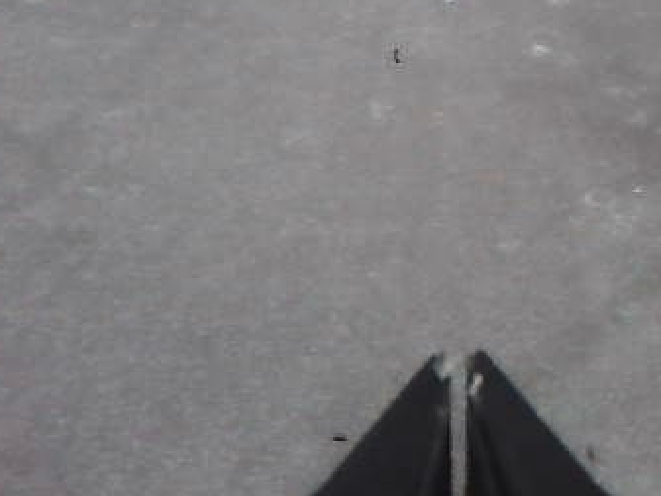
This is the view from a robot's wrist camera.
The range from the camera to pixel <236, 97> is 42.4 centimeters.
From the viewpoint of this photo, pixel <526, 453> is 9.3 centimeters away.
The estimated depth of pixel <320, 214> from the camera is 34.9 centimeters.
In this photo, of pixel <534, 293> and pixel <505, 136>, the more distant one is pixel <505, 136>.
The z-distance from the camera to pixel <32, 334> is 30.8 centimeters.
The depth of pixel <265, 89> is 43.0 centimeters.
